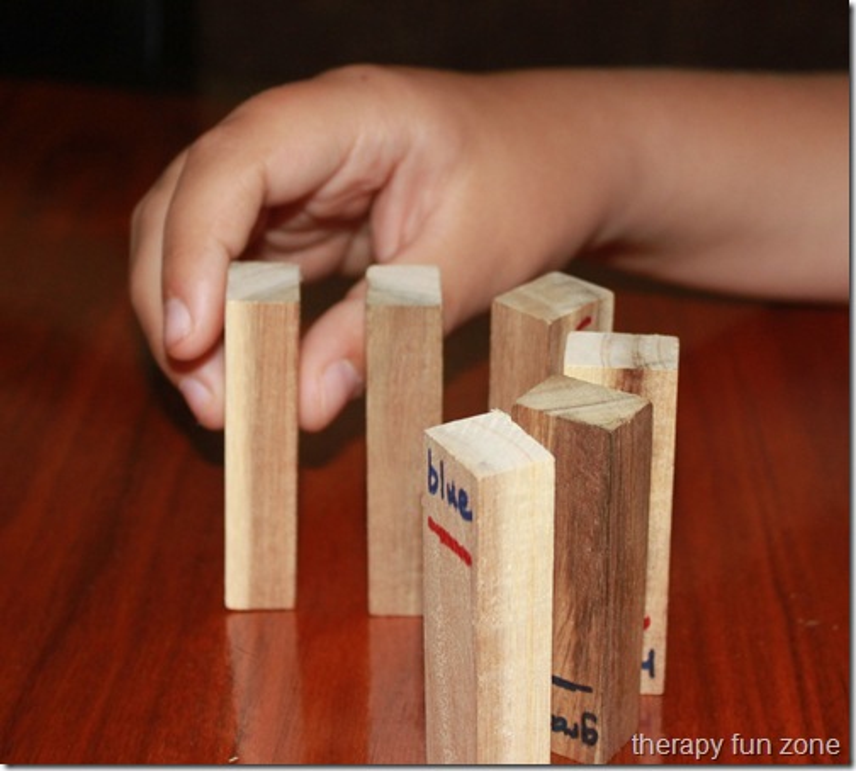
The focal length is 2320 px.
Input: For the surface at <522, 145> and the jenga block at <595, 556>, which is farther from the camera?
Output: surface at <522, 145>
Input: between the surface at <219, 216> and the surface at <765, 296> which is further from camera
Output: surface at <765, 296>
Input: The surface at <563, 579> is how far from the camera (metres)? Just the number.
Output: 0.451
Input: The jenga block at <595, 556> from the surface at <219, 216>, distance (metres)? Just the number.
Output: 0.145
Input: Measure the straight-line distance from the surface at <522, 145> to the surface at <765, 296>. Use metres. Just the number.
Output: 0.086
